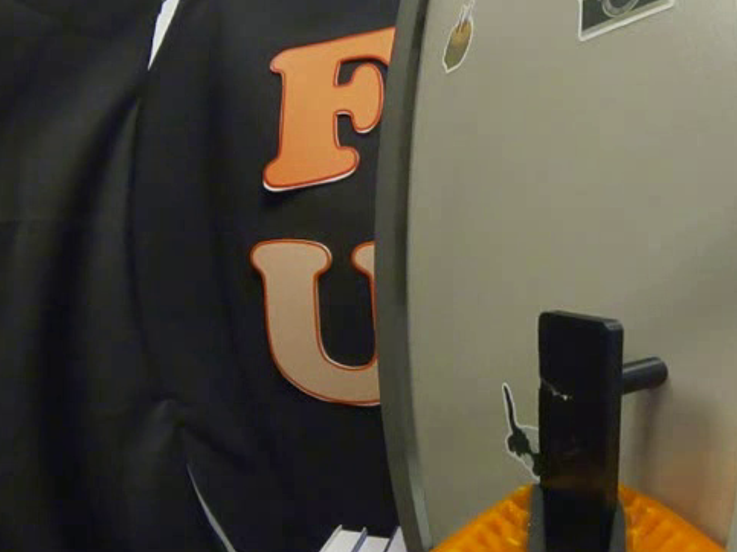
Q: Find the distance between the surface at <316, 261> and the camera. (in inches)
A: Around 32.1 in.
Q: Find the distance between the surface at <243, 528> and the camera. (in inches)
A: Around 36.5 in.
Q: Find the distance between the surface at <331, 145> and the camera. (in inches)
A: Around 31.5 in.
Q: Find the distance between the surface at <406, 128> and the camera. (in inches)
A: Around 12.8 in.
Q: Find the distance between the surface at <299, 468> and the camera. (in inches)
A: Around 34.7 in.
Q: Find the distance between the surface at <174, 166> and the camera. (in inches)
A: Around 34.6 in.
